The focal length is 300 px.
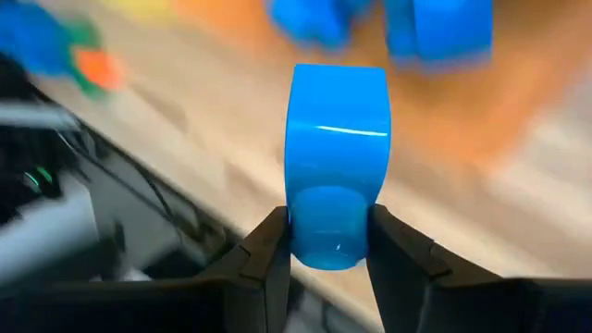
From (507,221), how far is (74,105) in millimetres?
606

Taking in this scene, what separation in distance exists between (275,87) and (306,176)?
7.97 inches

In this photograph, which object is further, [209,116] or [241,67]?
[209,116]

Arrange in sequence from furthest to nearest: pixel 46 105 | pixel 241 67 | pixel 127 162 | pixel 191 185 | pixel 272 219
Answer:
pixel 46 105 → pixel 127 162 → pixel 191 185 → pixel 241 67 → pixel 272 219

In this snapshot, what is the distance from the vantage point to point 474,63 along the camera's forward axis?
0.194 meters

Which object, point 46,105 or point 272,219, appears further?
point 46,105

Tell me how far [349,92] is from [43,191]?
842mm

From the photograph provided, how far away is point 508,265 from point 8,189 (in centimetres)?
88.7

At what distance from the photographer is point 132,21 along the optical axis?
1.108ft

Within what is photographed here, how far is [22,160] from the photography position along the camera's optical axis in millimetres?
631

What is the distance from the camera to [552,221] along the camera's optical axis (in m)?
0.212

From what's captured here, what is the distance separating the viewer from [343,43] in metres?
0.218

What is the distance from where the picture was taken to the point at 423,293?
2.42 inches

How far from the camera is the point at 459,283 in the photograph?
0.056m

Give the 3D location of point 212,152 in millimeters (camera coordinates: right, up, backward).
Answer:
(-108, 18, -361)

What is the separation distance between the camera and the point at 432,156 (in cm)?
23.4

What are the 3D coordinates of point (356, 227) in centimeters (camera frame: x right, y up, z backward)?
(1.7, -1.9, -9.5)

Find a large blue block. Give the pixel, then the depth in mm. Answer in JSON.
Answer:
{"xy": [336, 166], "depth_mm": 91}
